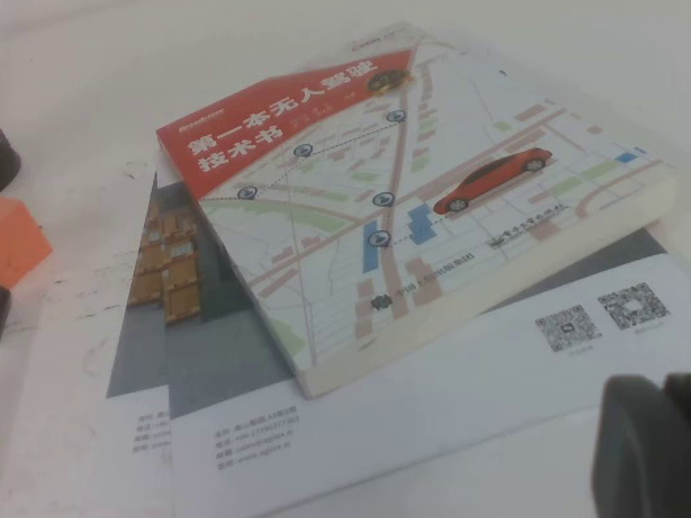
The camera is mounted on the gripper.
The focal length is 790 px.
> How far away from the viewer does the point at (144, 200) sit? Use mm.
482 millimetres
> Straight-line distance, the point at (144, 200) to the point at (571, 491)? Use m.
0.32 metres
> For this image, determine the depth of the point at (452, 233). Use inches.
14 inches
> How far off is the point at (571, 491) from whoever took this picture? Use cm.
26 centimetres
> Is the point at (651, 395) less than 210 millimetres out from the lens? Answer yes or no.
yes
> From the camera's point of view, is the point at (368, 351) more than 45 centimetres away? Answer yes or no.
no
